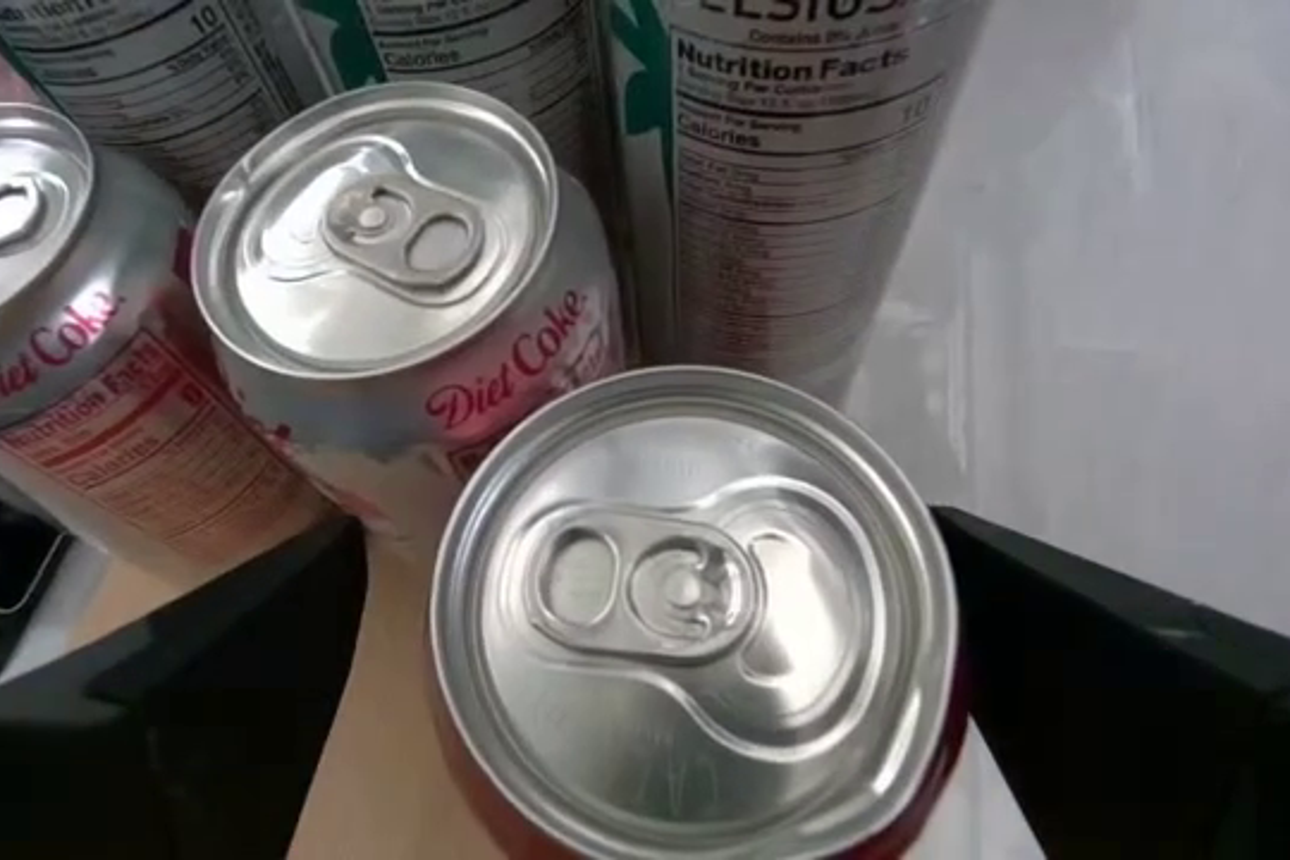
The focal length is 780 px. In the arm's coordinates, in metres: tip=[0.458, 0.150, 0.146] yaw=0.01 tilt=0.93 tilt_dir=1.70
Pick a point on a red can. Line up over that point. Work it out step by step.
Red can: at (698, 627)
Where the gripper would land: (635, 562)
Error right in the picture ≈ 0.008 m
Error up in the picture ≈ -0.016 m
Picture right, in the arm's axes = (cos(yaw), sin(yaw)) = (cos(0.01), sin(0.01)) = (1.000, 0.010)
Picture up, in the arm's axes = (-sin(yaw), cos(yaw)) = (-0.010, 1.000)
Move = error right · picture right + error up · picture up = 0.008 · (1.000, 0.010) + (-0.016) · (-0.010, 1.000) = (0.008, -0.016) m
Target = tip + move = (0.458, 0.150) + (0.008, -0.016) = (0.466, 0.134) m
Length of the move = √(0.008² + (-0.016)²) = 0.018 m
Already lined up (within 0.02 m)? 0.018 < 0.02, so yes
